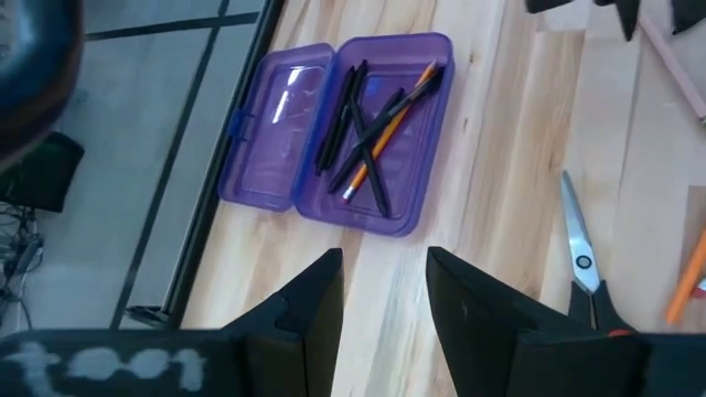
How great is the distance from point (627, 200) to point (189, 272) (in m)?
0.487

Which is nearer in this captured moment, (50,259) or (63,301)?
(63,301)

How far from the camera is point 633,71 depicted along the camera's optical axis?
0.312 meters

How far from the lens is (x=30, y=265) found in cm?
224.8

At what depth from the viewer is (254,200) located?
45.5 centimetres

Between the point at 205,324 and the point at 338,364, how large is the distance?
19.1 centimetres

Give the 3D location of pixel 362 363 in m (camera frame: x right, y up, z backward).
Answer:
(0.007, -0.159, -0.350)

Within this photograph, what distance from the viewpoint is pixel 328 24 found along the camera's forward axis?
487 millimetres

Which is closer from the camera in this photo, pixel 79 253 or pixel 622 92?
pixel 622 92

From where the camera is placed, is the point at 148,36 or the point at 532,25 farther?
the point at 148,36

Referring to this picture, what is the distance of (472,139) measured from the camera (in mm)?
359

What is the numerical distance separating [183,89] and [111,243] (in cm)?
94.4

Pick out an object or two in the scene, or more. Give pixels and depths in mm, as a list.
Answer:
- orange pencil [380, 146]: 392 mm
- scissors [583, 265]: 289 mm

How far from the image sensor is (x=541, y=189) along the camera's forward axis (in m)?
0.321

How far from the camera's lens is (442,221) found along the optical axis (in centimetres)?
35.1

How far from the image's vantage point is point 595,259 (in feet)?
0.947

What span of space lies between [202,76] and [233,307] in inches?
74.53

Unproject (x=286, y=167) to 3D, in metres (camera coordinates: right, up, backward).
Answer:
(-0.087, 0.044, -0.450)
